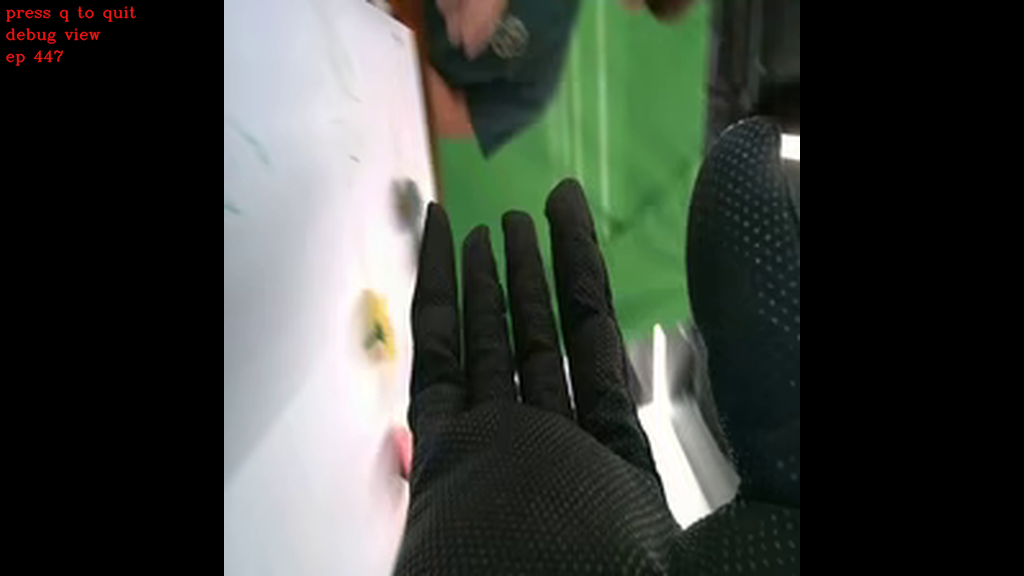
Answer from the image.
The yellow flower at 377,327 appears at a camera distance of 0.26 metres.
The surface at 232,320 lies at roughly 0.15 metres from the camera.
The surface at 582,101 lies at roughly 1.38 metres from the camera.
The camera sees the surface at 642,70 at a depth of 1.35 metres.
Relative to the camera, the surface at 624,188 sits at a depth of 1.44 metres.
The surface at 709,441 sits 3.05 metres from the camera.
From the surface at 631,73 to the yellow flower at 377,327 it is 1.41 metres.
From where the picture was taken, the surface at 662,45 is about 1.33 metres away.
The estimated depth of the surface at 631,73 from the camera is 1.35 metres.
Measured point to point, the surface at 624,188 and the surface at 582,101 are 0.32 metres apart.
